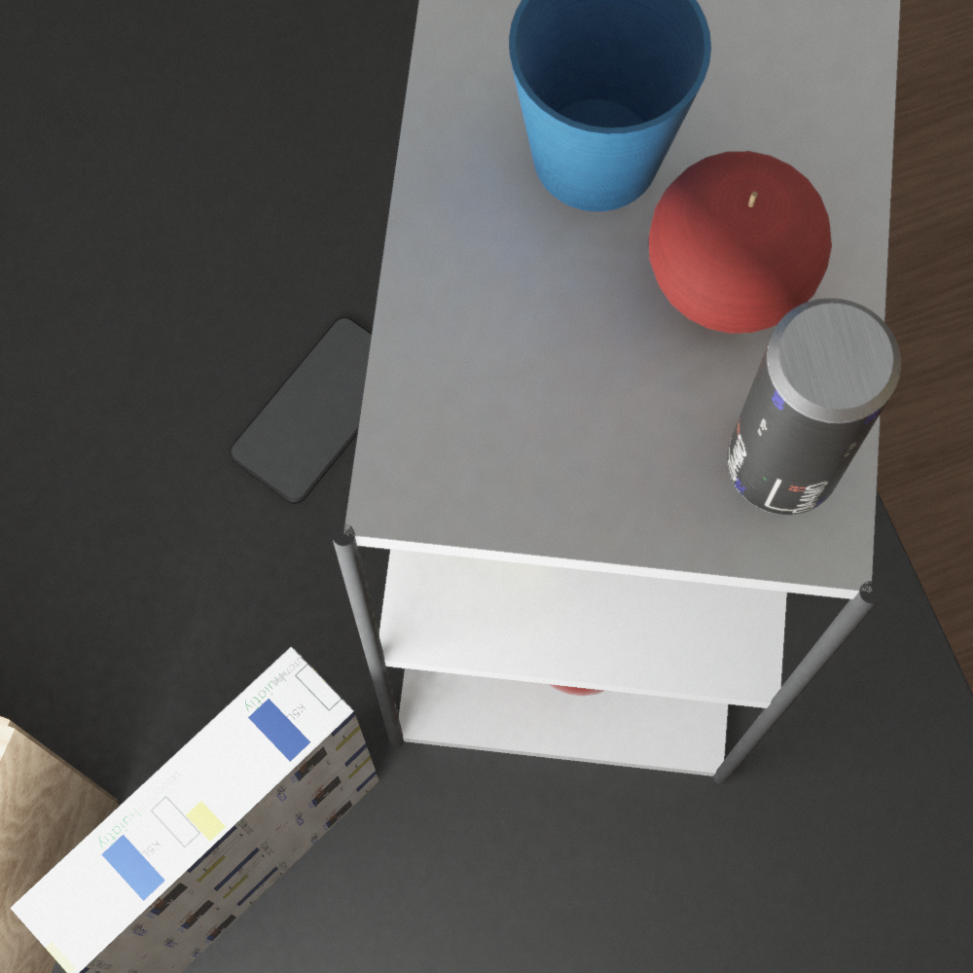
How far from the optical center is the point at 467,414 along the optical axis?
85.3cm

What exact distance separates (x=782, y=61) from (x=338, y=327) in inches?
23.97

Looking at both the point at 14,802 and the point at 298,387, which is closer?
the point at 14,802

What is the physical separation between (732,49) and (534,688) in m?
0.584

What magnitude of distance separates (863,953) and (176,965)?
1.608 ft

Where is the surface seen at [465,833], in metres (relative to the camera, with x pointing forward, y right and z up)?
(1.338, -0.015, -0.255)

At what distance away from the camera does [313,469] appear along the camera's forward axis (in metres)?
1.415

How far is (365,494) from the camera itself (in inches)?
33.11

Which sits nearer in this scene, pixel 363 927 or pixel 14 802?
pixel 14 802

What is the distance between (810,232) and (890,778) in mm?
654

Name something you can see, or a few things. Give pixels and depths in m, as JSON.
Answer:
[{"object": "phone", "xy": [308, 415], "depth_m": 1.428}, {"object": "box", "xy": [206, 830], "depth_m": 1.060}]

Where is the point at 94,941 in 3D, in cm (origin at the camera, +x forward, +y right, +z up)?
(104.1, -22.4, -26.0)

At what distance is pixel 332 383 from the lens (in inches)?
56.56

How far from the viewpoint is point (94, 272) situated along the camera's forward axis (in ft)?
4.837

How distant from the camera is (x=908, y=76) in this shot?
2487mm

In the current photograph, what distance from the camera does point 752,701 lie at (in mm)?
1083

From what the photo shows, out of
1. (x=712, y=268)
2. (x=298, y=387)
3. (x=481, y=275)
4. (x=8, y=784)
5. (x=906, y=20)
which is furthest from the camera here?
(x=906, y=20)

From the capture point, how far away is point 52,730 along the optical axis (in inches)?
53.56
